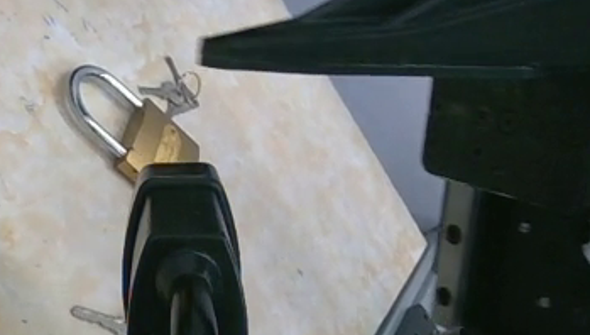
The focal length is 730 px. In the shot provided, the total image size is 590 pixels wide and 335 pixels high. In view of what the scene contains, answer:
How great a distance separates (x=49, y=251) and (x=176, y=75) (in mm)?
221

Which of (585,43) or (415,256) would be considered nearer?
(585,43)

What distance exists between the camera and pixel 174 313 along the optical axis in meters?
0.137

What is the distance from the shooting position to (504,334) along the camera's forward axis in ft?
0.753

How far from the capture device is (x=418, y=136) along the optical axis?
86.1 cm

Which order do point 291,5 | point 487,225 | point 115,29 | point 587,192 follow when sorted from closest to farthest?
point 587,192
point 487,225
point 115,29
point 291,5

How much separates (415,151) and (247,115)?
310 millimetres

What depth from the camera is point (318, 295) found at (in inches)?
22.20

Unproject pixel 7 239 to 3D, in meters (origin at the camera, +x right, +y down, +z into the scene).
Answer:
(-0.139, 0.034, 0.339)

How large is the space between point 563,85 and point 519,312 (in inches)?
2.86

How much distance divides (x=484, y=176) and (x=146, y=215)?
0.314 ft

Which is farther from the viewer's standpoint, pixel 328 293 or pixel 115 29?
pixel 328 293

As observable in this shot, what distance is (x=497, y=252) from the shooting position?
228mm

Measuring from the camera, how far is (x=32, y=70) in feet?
1.371

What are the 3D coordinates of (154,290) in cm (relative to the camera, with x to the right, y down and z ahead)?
(-2.9, 2.5, 14.8)

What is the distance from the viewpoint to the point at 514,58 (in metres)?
0.158

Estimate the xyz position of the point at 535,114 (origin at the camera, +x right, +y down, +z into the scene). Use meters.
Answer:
(0.059, -0.013, 0.195)

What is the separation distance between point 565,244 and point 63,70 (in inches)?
12.78

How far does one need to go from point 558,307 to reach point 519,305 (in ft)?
0.043

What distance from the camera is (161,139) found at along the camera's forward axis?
0.458 meters

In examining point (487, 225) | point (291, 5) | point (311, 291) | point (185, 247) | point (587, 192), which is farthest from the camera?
point (291, 5)

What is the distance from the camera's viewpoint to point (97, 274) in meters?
0.378

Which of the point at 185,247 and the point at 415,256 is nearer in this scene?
the point at 185,247
